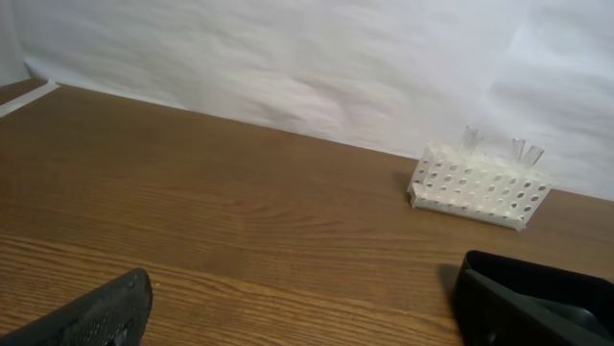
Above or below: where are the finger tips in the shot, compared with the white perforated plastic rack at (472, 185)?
Below
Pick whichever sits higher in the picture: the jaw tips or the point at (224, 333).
The jaw tips
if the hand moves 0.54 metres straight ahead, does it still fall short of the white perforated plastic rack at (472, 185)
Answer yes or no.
No
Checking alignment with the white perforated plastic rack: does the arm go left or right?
Right
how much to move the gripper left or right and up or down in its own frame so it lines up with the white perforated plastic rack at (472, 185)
Right 0.232 metres, down 0.146 metres
